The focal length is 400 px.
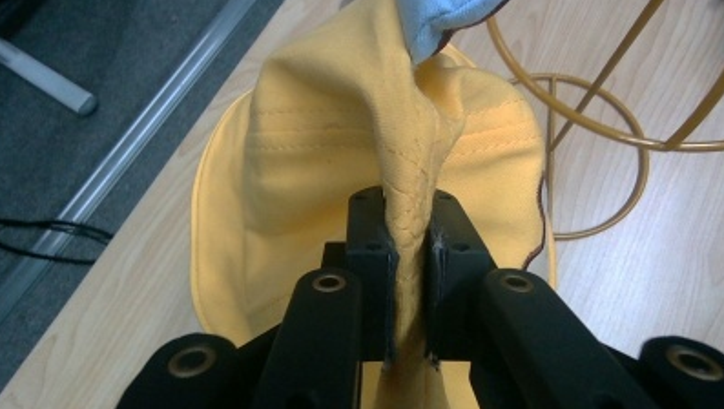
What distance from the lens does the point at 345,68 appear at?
0.10 m

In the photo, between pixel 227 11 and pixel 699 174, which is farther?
pixel 227 11

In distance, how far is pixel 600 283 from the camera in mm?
315

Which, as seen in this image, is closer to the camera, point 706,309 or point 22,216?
point 706,309

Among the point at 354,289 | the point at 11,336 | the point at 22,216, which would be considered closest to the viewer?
the point at 354,289

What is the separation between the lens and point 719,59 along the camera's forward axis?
0.36 meters

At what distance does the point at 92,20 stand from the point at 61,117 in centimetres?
36.3

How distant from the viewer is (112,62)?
1248 millimetres

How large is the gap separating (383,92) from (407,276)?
0.139 ft

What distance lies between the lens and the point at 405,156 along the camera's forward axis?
0.09 metres

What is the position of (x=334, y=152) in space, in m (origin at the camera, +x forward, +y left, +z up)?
(0.133, 0.009, 0.017)

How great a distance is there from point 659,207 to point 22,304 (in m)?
1.37

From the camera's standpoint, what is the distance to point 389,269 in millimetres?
80

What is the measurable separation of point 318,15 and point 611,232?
0.36 metres

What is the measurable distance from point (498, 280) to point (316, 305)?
0.113 feet

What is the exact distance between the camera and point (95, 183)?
112.1cm

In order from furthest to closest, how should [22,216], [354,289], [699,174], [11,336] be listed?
[22,216], [11,336], [699,174], [354,289]

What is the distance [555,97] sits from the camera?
370 millimetres

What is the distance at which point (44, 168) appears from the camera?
1.16m

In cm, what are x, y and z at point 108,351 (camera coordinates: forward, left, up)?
(34.9, 22.5, -13.1)

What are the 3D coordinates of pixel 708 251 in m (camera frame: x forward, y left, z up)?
(0.311, -0.276, -0.037)

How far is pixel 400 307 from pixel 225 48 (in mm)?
1297

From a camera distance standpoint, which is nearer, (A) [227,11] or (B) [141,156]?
(B) [141,156]
